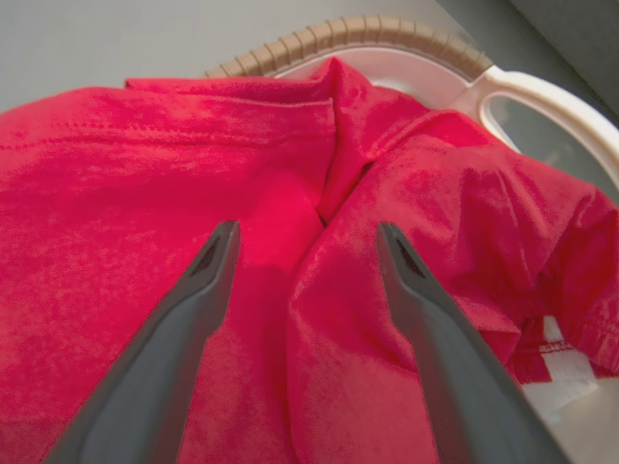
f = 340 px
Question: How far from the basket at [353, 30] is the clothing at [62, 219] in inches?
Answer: 5

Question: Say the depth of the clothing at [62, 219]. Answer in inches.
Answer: 4

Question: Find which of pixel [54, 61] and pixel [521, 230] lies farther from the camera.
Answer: pixel [54, 61]

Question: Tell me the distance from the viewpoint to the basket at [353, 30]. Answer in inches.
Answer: 6

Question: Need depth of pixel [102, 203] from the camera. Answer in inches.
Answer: 4

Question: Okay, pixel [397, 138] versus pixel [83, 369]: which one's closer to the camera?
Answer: pixel [83, 369]

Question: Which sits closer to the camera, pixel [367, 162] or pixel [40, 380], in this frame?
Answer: pixel [40, 380]

